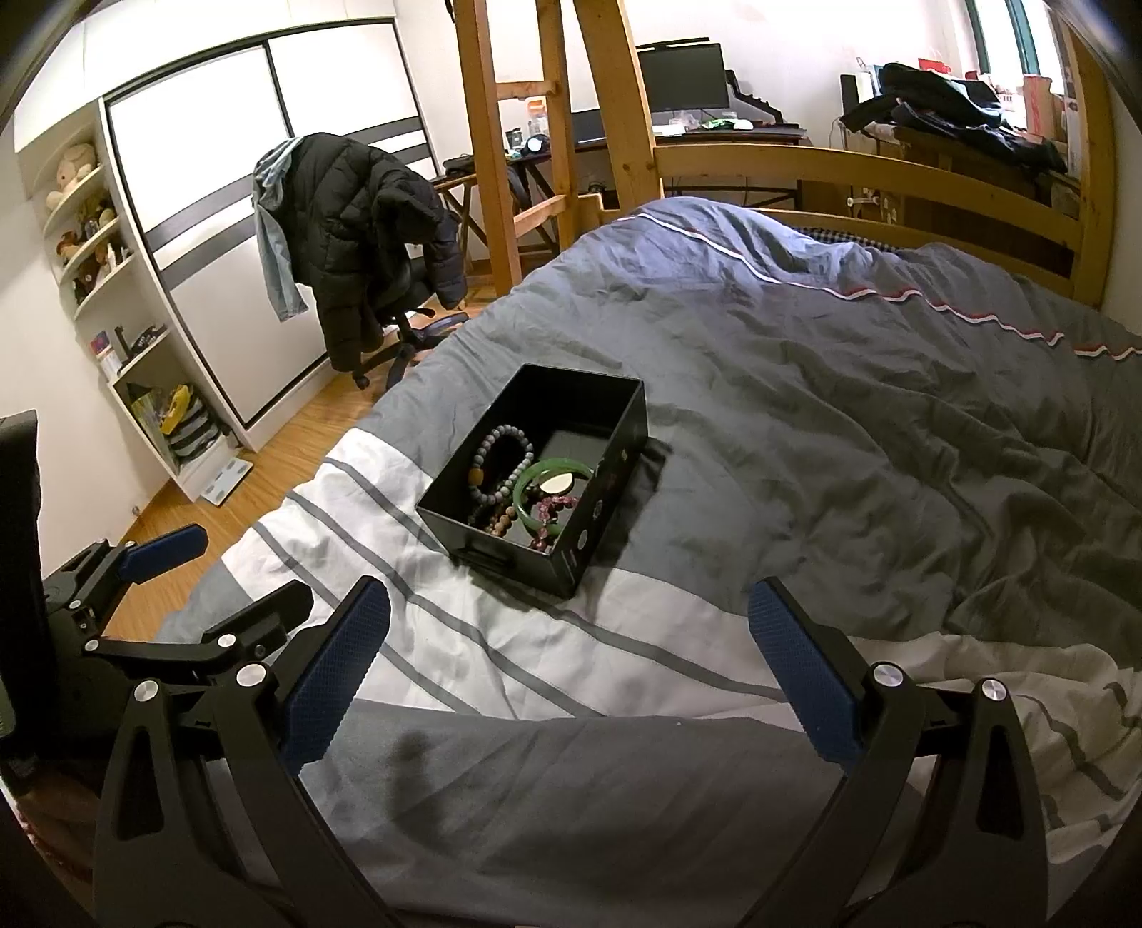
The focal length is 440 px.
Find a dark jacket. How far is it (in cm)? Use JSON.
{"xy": [350, 208], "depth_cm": 106.2}
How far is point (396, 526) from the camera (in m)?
0.35
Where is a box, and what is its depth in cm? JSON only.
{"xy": [589, 417], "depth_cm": 41.4}
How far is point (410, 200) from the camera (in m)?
1.02
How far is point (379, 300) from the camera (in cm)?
135.6
